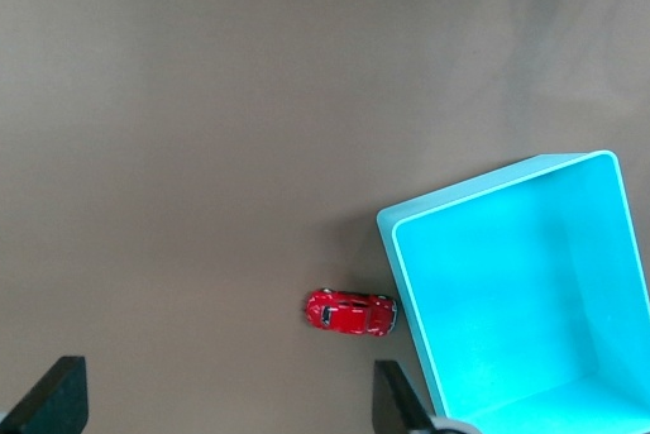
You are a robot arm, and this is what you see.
Operator: Estimate how far the red beetle toy sits to the left or right of the gripper tips.
1: left: 9.4 centimetres 2: right: 9.4 centimetres
Robot: 2
Operator: How far ahead along the tool axis is the red beetle toy from the TCP?
1: 24.8 centimetres 2: 62.5 centimetres 3: 39.4 centimetres
Robot: 3
